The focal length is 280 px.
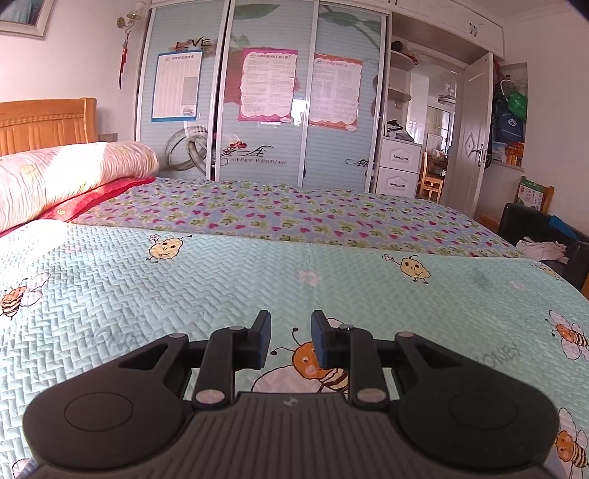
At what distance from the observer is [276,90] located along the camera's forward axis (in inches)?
73.07

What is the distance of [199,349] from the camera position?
90mm

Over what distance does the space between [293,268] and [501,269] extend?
58.7 centimetres

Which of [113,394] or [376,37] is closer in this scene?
[113,394]

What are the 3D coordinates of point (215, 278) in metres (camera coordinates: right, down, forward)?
(-0.135, 0.051, 0.477)

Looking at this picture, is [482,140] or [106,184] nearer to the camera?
[106,184]

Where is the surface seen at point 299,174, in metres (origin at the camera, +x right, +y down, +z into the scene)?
(0.067, -0.600, 2.127)

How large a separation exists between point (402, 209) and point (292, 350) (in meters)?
0.926

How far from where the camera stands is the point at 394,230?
0.825 m

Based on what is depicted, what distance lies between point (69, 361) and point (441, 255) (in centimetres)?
81.7

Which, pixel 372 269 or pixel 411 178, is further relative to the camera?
pixel 411 178

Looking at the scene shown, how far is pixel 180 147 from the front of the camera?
6.637 ft

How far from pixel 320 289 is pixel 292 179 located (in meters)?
1.789

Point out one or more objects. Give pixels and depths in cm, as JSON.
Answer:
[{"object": "wide bed", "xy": [258, 280], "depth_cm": 48.2}, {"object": "pale rolled quilt", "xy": [66, 177], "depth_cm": 69.8}]

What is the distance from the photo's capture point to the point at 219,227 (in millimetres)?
729

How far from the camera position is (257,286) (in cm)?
46.5

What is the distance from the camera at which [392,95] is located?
201.7 centimetres

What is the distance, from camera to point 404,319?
16.02 inches
